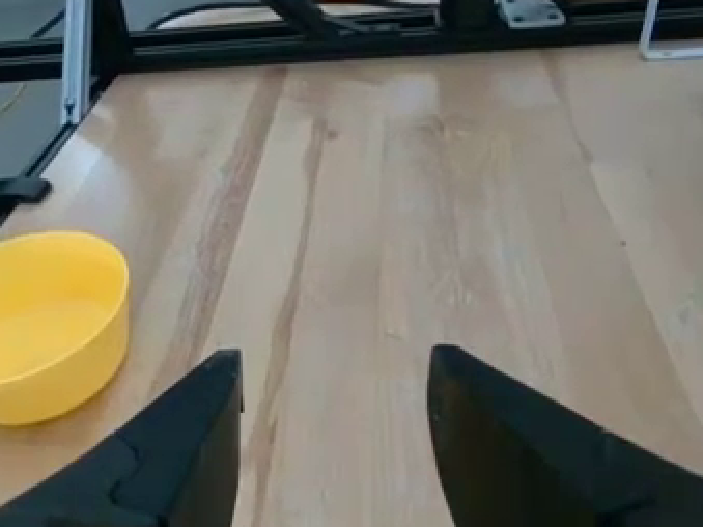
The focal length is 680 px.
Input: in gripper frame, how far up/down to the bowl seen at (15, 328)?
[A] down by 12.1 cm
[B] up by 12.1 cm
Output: A
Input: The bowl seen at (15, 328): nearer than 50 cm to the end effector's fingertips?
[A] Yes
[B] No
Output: A
